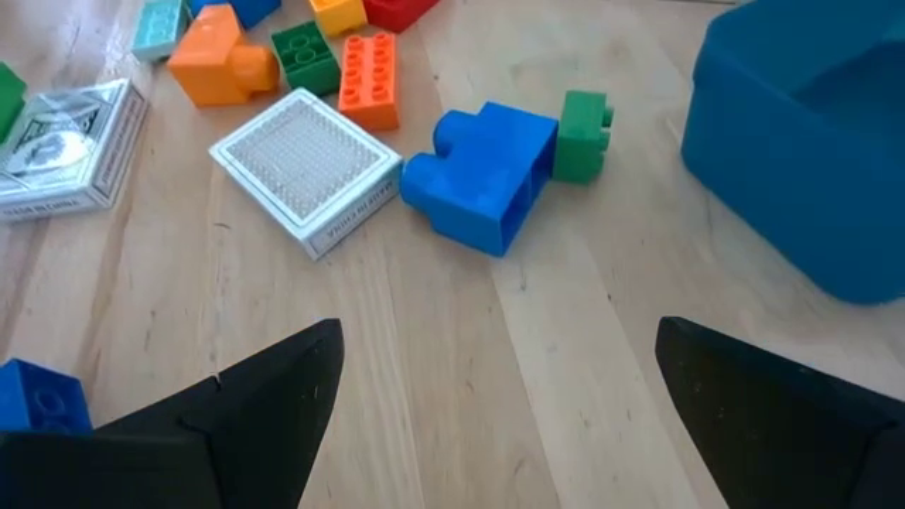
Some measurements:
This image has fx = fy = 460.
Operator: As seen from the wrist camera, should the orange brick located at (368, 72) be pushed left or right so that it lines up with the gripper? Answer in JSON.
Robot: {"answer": "right"}
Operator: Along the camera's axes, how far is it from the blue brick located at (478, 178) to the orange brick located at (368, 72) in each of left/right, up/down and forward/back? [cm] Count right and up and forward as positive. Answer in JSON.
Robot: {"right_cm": -6.1, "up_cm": 7.3, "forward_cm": 6.5}
